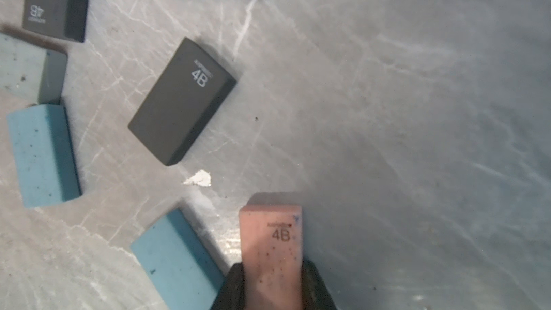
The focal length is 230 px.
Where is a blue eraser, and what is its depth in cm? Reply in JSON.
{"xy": [177, 267], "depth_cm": 9.9}
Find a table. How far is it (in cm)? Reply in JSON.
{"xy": [449, 122], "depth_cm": 8.4}
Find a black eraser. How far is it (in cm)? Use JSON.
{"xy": [182, 101], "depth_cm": 9.3}
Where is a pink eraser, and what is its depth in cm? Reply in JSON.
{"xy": [271, 250], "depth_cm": 9.0}
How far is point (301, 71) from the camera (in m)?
0.093
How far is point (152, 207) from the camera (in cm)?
11.0
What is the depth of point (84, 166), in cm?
11.6
